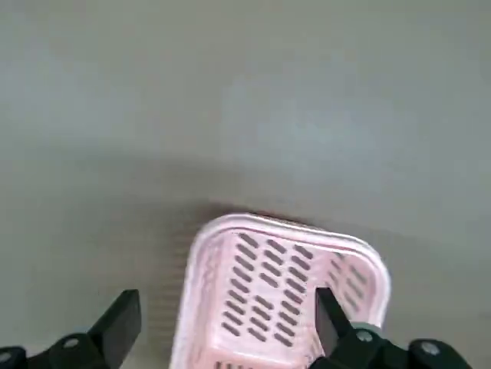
how far is the basket @ (x=256, y=269) in front of gripper along the direction its pointing
Answer in millimetres. Tell me briefly. Looks like 281mm.
Give me the side offset to the basket @ (x=256, y=269), measured from the fingertips. Answer in millimetres. Answer in a sentence. That's 22mm right.
